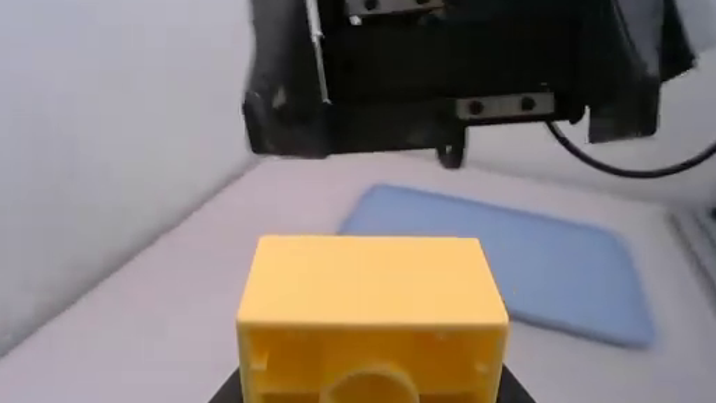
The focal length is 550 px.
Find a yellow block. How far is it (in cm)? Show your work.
Position in the image: (374, 280)
Endpoints: (241, 376), (499, 376)
Apparent size = 499 - 241 = 258 px
Real size ≈ 3.0 cm
Distance from the camera = focal length · real size / apparent size = 550 · 3.0 / 258 = 6.4 cm
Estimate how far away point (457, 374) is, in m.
0.063
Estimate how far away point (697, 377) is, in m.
0.548
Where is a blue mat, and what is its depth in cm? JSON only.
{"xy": [512, 259], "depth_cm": 71.5}
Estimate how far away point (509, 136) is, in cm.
95.8
